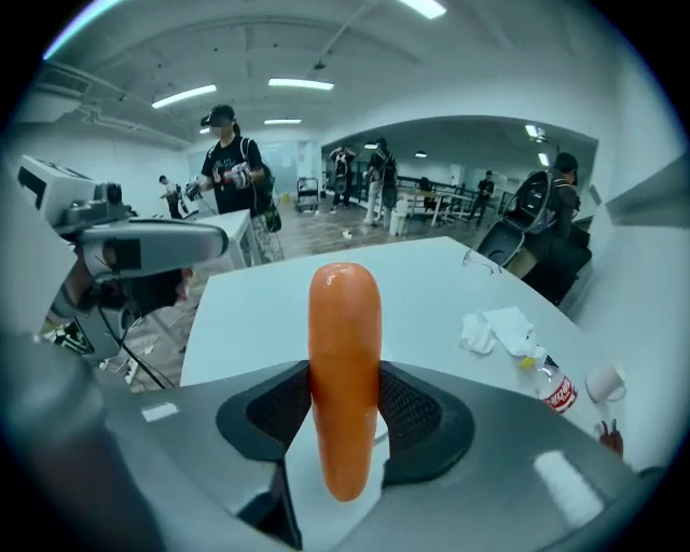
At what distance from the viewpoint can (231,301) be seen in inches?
12.96

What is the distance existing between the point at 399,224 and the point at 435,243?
6.962 feet

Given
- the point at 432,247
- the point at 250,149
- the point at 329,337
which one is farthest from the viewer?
the point at 250,149

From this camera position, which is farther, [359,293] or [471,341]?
[471,341]

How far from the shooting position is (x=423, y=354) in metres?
0.246

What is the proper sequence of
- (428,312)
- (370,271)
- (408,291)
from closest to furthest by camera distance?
1. (428,312)
2. (408,291)
3. (370,271)

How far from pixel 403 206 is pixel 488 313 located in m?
2.480

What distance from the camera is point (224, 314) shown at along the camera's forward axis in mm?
297

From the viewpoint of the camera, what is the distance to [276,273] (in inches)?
16.61

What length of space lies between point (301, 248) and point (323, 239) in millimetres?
431

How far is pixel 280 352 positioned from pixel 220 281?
28.6 centimetres

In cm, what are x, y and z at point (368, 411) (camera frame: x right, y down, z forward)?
(1.6, 8.6, 8.8)

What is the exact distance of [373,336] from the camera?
0.090 metres

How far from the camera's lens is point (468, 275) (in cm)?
45.1

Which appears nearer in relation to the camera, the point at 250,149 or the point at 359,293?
the point at 359,293

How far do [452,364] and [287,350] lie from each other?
276 mm

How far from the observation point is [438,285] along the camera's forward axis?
1.334 feet

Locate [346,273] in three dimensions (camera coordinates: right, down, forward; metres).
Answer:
(0.002, -0.003, 0.092)

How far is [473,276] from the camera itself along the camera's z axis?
0.447 m

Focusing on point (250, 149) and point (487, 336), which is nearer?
point (487, 336)

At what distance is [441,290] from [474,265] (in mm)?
270

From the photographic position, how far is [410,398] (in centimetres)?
6.6

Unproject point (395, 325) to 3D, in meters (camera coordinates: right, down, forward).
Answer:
(0.098, 0.090, 0.299)
